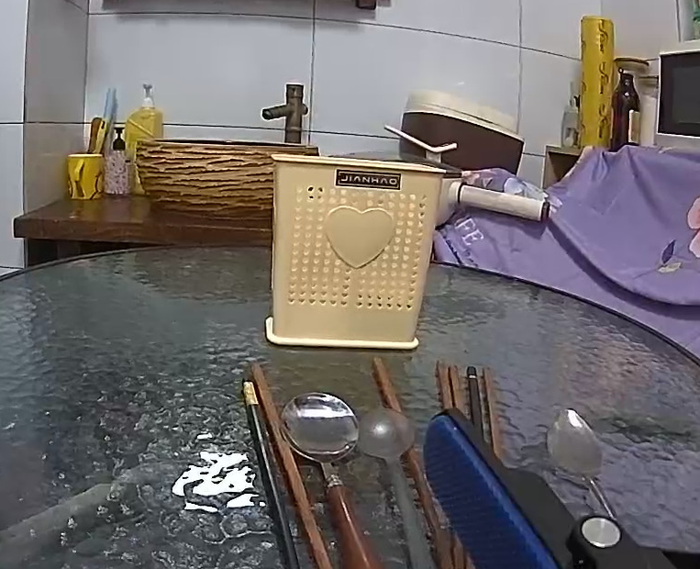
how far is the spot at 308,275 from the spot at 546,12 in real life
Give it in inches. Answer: 55.5
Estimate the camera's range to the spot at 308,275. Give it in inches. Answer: 18.3
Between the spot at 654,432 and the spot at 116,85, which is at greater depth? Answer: spot at 116,85
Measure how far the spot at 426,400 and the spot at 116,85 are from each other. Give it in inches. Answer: 49.5
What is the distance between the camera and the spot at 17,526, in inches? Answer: 8.2
